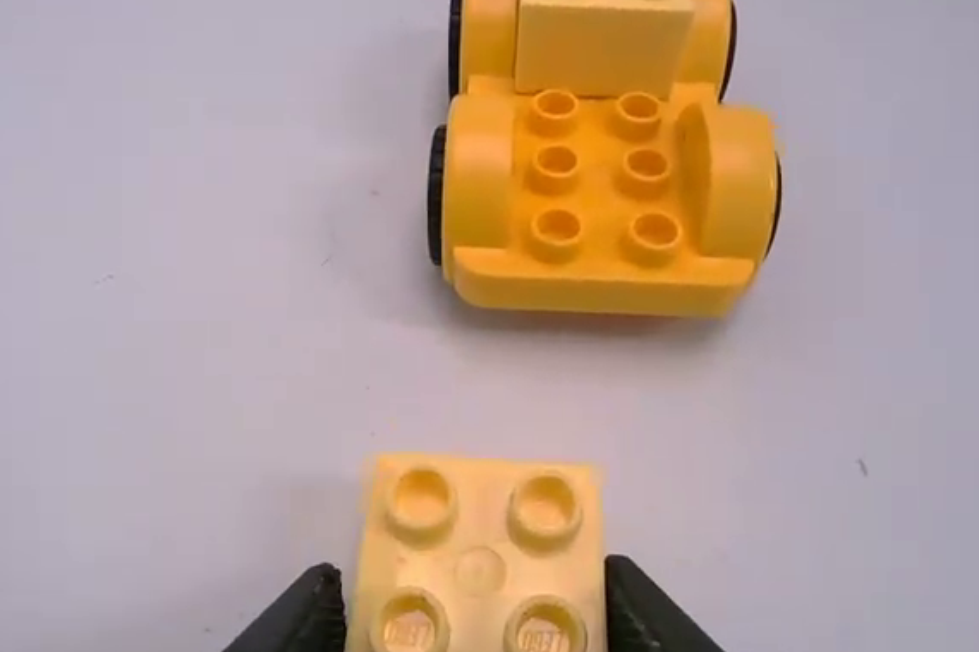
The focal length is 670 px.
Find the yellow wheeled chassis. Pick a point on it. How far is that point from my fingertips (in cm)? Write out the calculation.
Where the fingertips would meet: at (469, 597), depth ≈ 9.5 cm
Yellow wheeled chassis: at (598, 289), depth ≈ 11.3 cm
Ahead = object depth - fingertip depth = 11.3 - 9.5 = 1.8 cm
Right of the fingertips ≈ 2.2 cm
Down from the fingertips ≈ -4.6 cm
Straight-line distance = √(ahead² + right² + down²) = √(1.8² + 2.2² + (-4.6)²) = 5.4 cm
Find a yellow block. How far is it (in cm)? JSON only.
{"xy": [481, 572], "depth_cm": 8.5}
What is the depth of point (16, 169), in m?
0.155
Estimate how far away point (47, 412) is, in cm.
12.1
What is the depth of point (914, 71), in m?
0.173
